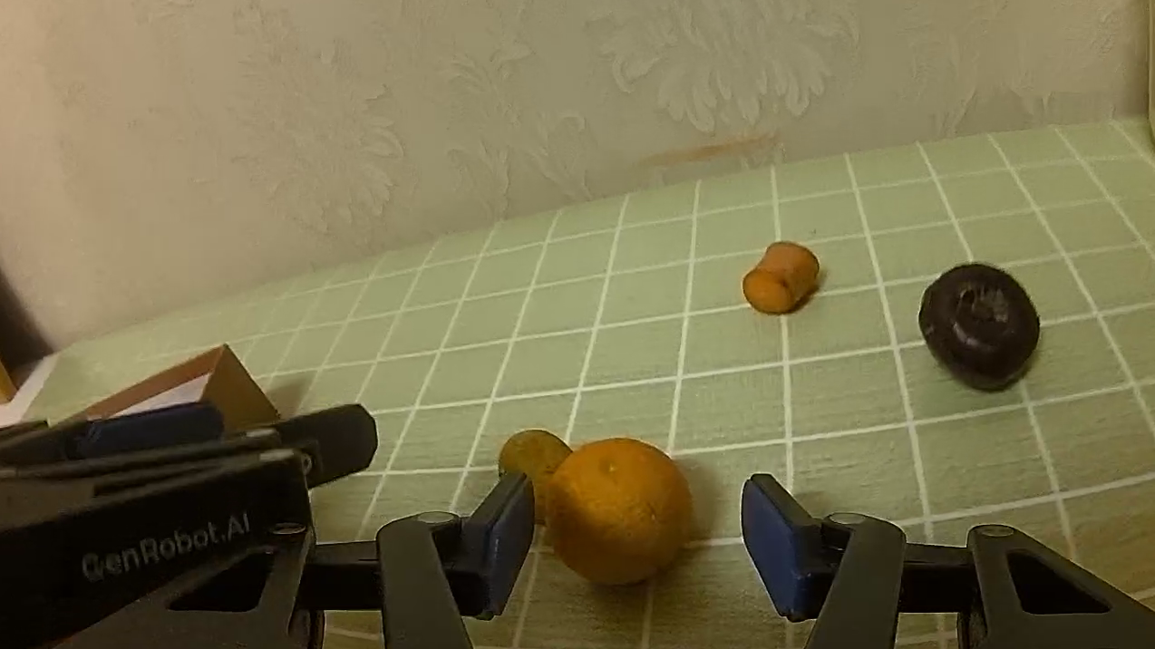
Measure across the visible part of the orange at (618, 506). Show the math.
Physical size ≈ 3.9 cm
Edge pixels: (607, 439), (631, 583)
Apparent size = √((631 − 607)² + (583 − 439)²) = 146 px
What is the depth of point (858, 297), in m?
0.24
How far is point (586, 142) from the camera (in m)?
0.37
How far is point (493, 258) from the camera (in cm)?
34.4
